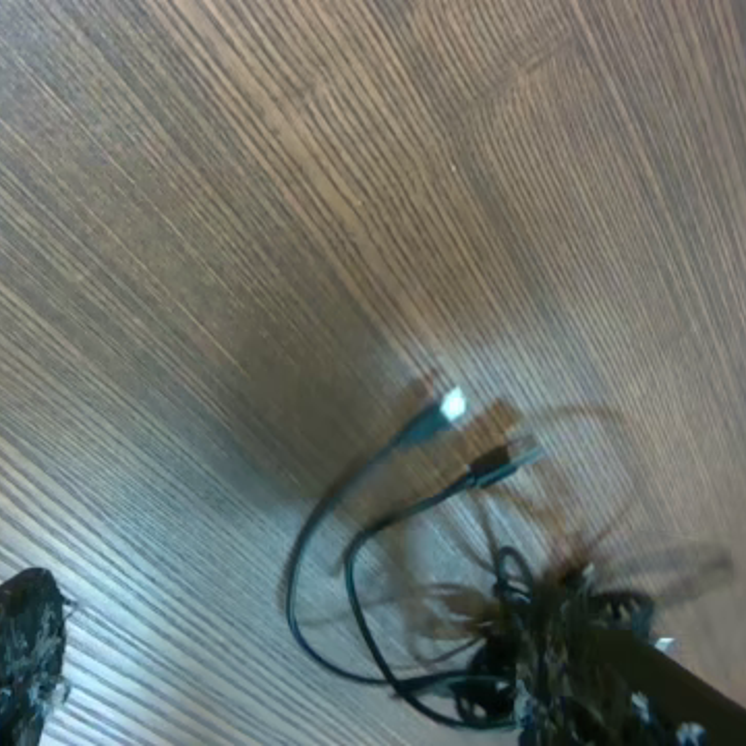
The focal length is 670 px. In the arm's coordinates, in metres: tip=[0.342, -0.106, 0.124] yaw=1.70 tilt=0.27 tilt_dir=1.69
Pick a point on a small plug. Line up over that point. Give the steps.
Small plug: at (519, 452)
Spot straight below the gripper: (185, 295)
Offset right in the image ≈ 0.134 m
Offset up in the image ≈ -0.081 m
Image right, in the arm's axes = (cos(yaw), sin(yaw)) = (cos(1.70), sin(1.70)) = (-0.129, 0.992)
Image up, in the arm's axes = (-sin(yaw), cos(yaw)) = (-0.992, -0.129)
Move = offset right · image right + offset up · image up = 0.134 · (-0.129, 0.992) + (-0.081) · (-0.992, -0.129) = (0.063, 0.143) m
Goal = tip + move = (0.342, -0.106) + (0.063, 0.143) = (0.405, 0.037) m
Length of the move = √(0.063² + 0.143²) = 0.156 m
Lined up already (within 0.02 m)? 0.156 ≥ 0.02, so no
